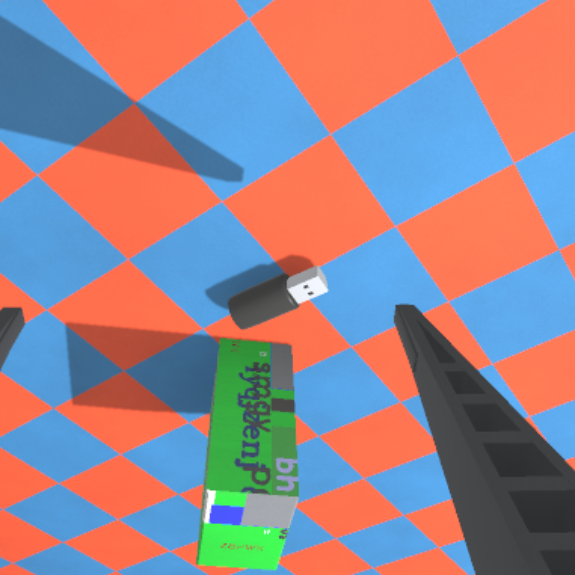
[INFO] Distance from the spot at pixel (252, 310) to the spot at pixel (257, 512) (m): 0.06
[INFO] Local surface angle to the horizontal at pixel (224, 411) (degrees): 90
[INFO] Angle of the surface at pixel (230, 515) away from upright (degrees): 90
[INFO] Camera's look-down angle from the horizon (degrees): 49
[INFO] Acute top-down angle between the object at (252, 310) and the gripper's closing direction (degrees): 31
